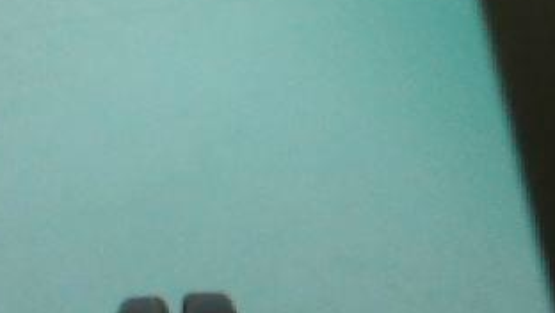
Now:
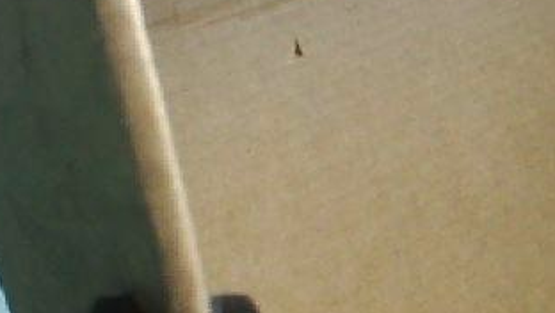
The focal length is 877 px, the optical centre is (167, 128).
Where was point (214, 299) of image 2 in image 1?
moved
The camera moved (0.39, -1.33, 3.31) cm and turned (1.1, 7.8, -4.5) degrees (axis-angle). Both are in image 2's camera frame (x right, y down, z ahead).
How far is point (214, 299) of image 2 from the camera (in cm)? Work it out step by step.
Same point in image 1: it moved, so can't triangulate
Depth ~ 11.4 cm
